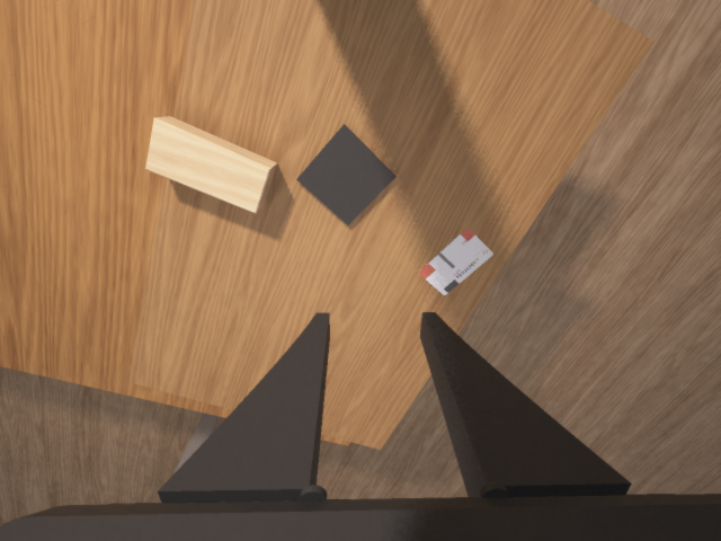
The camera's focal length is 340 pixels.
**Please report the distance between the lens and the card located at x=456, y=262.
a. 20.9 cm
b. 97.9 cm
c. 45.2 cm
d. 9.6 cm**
c

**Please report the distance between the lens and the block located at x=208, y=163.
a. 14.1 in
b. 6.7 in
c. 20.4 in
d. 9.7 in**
a

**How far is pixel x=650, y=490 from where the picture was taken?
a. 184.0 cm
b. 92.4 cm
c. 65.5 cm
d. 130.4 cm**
a

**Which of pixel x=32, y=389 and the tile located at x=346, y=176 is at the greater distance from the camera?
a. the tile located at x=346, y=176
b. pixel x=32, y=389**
b

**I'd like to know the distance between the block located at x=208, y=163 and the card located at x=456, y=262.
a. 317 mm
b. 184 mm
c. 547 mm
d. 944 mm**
a

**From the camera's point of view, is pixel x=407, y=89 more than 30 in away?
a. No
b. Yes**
a

